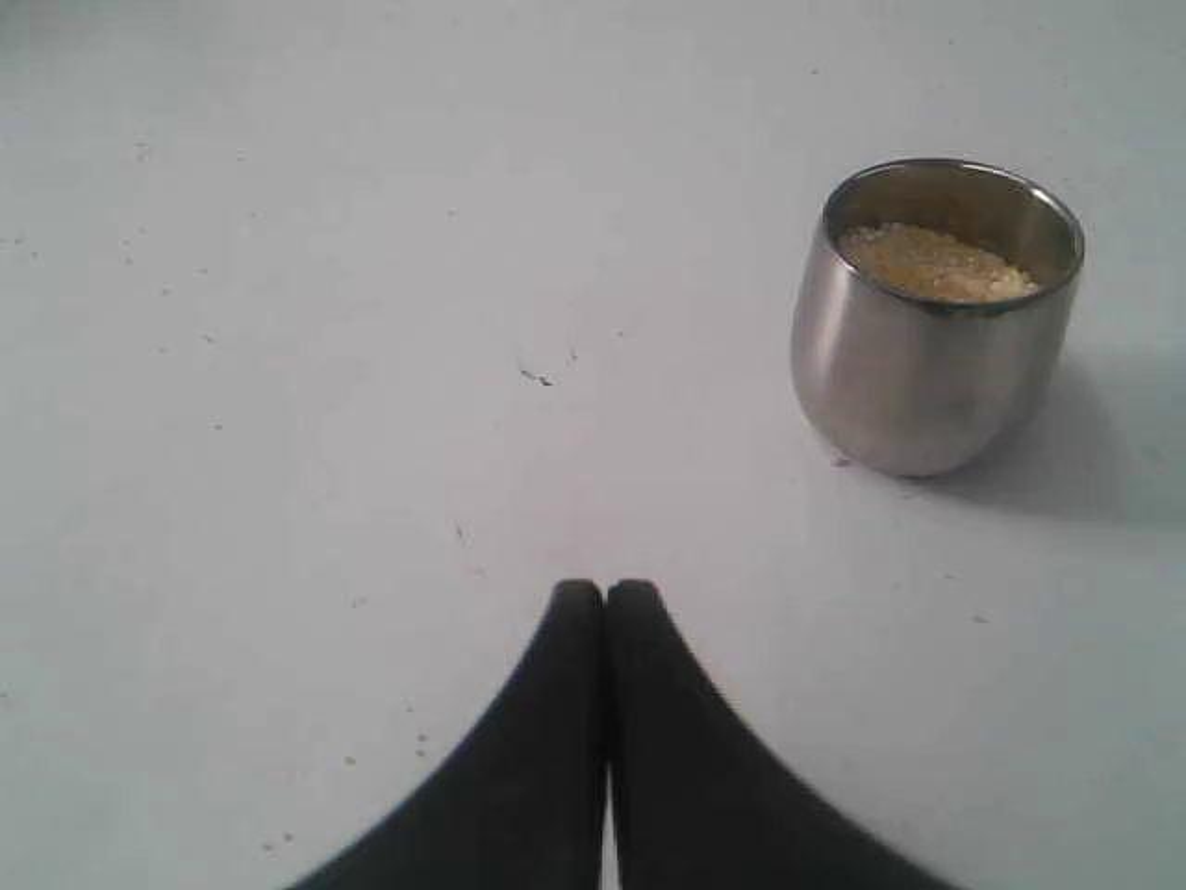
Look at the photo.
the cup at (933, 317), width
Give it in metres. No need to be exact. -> 0.07 metres
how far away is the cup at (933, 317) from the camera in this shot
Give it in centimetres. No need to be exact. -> 22 centimetres
